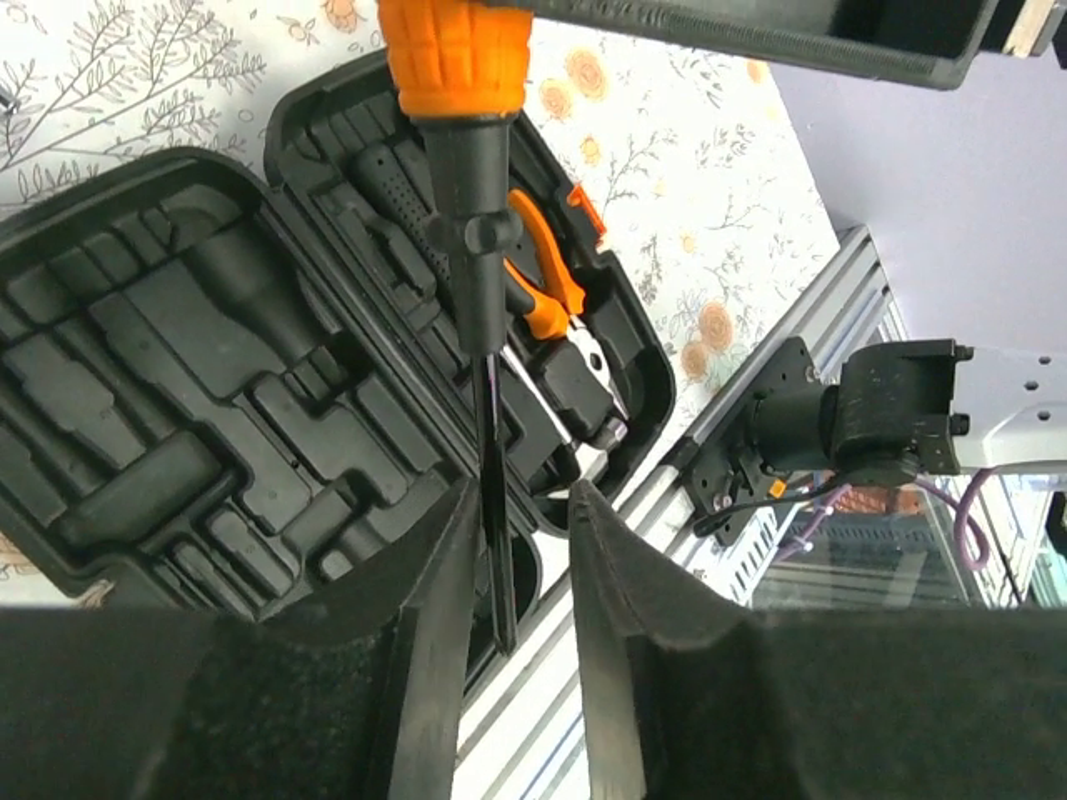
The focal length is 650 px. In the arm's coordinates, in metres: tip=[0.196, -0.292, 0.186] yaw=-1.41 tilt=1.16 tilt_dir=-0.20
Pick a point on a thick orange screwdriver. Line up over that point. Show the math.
Thick orange screwdriver: pixel (457, 54)
Where the gripper would land: (295, 498)
Gap right in the picture ~ -0.049 m (as if seen from straight overhead; perspective puts the point's pixel right of the landing spot)
Gap up in the picture ~ 0.059 m
Picture right, in the arm's axes = (cos(yaw), sin(yaw)) = (cos(-1.41), sin(-1.41)) = (0.160, -0.987)
Picture up, in the arm's axes = (-sin(yaw), cos(yaw)) = (0.987, 0.160)
Move = gap right * picture right + gap up * picture up = -0.049 * (0.160, -0.987) + 0.059 * (0.987, 0.160) = (0.050, 0.058) m
Target = tip + move = (0.196, -0.292) + (0.050, 0.058) = (0.246, -0.234) m
Distance to move = sqrt(0.050**2 + 0.058**2) = 0.077 m
Lined up already (within 0.02 m)? 0.077 >= 0.02, so no
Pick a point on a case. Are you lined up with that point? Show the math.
Case: pixel (235, 382)
Where the gripper would land: (295, 498)
Gap right in the picture ~ -0.024 m
Gap up in the picture ~ 0.045 m
Picture right, in the arm's axes = (cos(yaw), sin(yaw)) = (cos(-1.41), sin(-1.41)) = (0.160, -0.987)
Picture up, in the arm's axes = (-sin(yaw), cos(yaw)) = (0.987, 0.160)
Move = gap right * picture right + gap up * picture up = -0.024 * (0.160, -0.987) + 0.045 * (0.987, 0.160) = (0.041, 0.031) m
Target = tip + move = (0.196, -0.292) + (0.041, 0.031) = (0.237, -0.261) m
Distance to move = sqrt(0.041**2 + 0.031**2) = 0.051 m
Lined up (within 0.02 m)? 0.051 >= 0.02, so no
